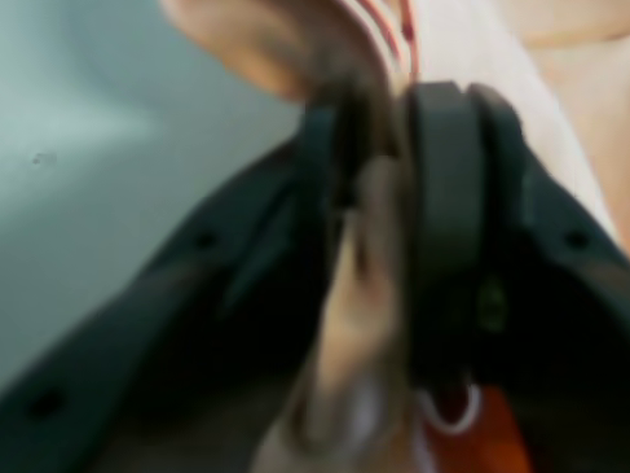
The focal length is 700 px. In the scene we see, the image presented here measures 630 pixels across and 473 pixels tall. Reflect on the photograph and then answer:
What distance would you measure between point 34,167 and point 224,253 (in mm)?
130

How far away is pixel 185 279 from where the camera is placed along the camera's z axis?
0.082 m

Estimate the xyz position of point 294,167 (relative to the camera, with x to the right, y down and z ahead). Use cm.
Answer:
(-0.3, -1.0, 10.1)

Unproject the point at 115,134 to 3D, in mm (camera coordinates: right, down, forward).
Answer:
(-52, -27, 191)

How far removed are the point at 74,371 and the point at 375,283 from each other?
0.043 m

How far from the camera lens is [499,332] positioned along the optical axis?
3.85 inches

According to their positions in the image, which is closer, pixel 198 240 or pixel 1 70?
pixel 198 240

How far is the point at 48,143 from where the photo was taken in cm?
19.7

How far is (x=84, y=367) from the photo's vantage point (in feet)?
0.230

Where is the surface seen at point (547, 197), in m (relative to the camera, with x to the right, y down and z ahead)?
(0.032, -0.005, 0.093)

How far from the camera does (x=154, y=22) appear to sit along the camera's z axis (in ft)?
0.605

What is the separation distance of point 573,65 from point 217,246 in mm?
103

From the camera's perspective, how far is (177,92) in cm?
18.5

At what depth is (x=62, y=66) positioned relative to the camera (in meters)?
0.193

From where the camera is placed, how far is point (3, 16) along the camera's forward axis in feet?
0.639

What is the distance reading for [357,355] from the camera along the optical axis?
0.099 meters

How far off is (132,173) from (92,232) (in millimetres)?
20

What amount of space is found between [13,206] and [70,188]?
0.059 ft

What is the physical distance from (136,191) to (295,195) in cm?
10.5
